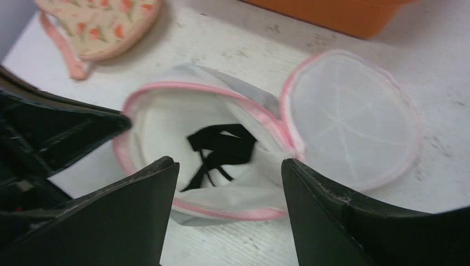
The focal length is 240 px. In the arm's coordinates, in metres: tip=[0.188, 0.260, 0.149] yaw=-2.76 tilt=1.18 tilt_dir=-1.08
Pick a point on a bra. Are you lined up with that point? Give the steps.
Bra: at (221, 147)
Where the gripper would land if it went straight down: (254, 177)
Error right in the image: about -0.034 m
Error up in the image: about 0.033 m
Image right, in the arm's axes = (cos(yaw), sin(yaw)) = (cos(-2.76), sin(-2.76)) = (-0.928, -0.372)
Image up, in the arm's axes = (-sin(yaw), cos(yaw)) = (0.372, -0.928)
Move = error right * image right + error up * image up = -0.034 * (-0.928, -0.372) + 0.033 * (0.372, -0.928) = (0.044, -0.018) m
Target = tip + move = (0.188, 0.260) + (0.044, -0.018) = (0.232, 0.242) m
Length of the move = sqrt(0.044^2 + (-0.018)^2) = 0.048 m
Lined up (within 0.02 m)? 0.048 >= 0.02, so no
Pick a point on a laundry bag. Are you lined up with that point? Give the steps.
Laundry bag: at (161, 117)
Where the gripper would land if it went straight down: (254, 177)
Error right in the image: about -0.092 m
Error up in the image: about 0.062 m
Image right, in the arm's axes = (cos(yaw), sin(yaw)) = (cos(-2.76), sin(-2.76)) = (-0.928, -0.372)
Image up, in the arm's axes = (-sin(yaw), cos(yaw)) = (0.372, -0.928)
Move = error right * image right + error up * image up = -0.092 * (-0.928, -0.372) + 0.062 * (0.372, -0.928) = (0.108, -0.023) m
Target = tip + move = (0.188, 0.260) + (0.108, -0.023) = (0.296, 0.237) m
Length of the move = sqrt(0.108^2 + (-0.023)^2) = 0.110 m
Lined up (within 0.02 m)? 0.110 >= 0.02, so no
